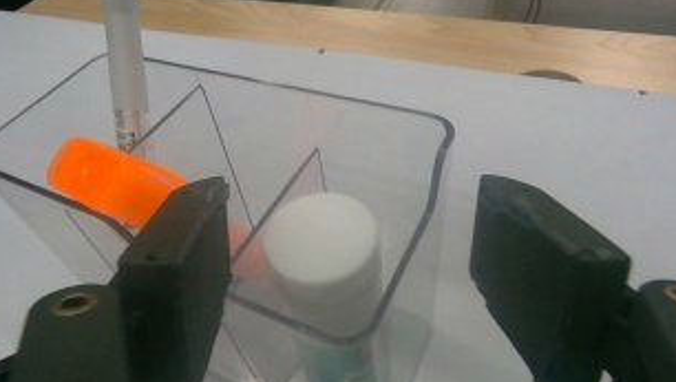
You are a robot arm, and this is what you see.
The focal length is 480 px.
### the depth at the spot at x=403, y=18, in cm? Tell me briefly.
The spot at x=403, y=18 has a depth from the camera of 41.5cm.

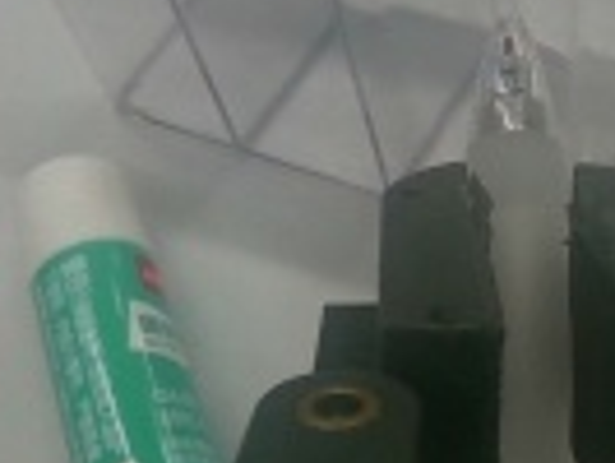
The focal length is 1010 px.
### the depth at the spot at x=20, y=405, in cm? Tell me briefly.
The spot at x=20, y=405 has a depth from the camera of 21.8cm.

